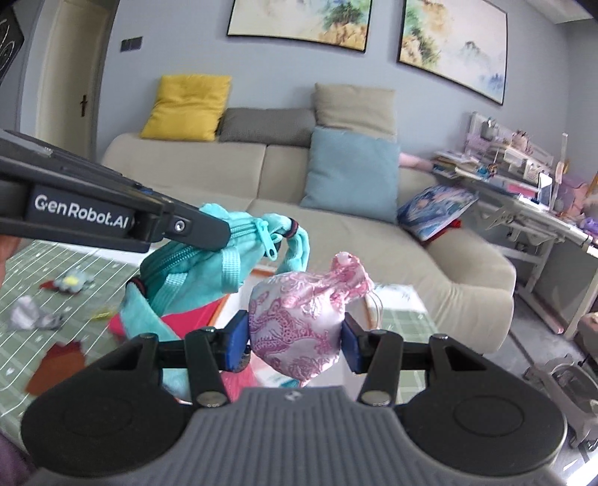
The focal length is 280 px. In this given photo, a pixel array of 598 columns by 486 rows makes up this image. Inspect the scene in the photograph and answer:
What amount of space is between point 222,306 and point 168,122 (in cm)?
125.2

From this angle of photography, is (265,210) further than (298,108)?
No

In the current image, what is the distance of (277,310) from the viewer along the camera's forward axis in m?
0.121

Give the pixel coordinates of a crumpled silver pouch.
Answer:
(30, 318)

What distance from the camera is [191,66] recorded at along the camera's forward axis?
4.092 ft

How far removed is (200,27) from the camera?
114.4cm

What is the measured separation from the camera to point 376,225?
3.656 feet

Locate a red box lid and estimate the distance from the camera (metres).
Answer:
(194, 318), 0.317 metres

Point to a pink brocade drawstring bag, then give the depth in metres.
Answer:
[299, 322], 0.117 metres

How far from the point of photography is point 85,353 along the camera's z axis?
334mm

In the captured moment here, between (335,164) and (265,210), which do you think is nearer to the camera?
(265,210)

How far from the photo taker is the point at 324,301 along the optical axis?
0.124 meters

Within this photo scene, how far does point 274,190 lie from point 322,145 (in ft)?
1.009

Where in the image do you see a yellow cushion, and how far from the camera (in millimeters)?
[187,107], 1240 millimeters

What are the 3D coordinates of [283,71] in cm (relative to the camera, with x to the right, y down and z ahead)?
(-6.0, -95.7, 127.1)

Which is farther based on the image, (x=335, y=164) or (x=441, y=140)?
(x=441, y=140)

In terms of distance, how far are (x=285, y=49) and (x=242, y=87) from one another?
317 millimetres

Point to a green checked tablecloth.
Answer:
[22,337]

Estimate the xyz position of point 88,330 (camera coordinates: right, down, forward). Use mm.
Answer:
(-360, 137, 378)

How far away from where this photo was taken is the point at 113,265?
1.886 ft

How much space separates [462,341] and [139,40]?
7.308ft

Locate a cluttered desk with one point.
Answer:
(531,194)

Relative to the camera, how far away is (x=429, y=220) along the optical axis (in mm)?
1031
